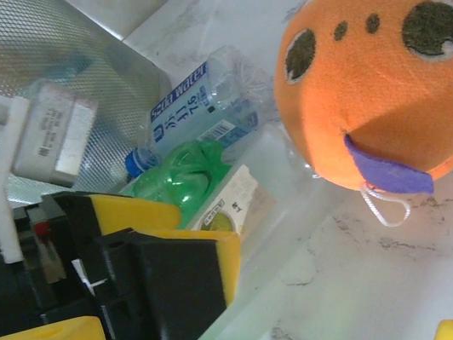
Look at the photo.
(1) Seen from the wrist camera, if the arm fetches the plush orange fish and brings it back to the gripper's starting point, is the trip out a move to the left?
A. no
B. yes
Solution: A
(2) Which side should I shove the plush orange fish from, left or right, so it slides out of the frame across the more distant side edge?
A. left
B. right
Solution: B
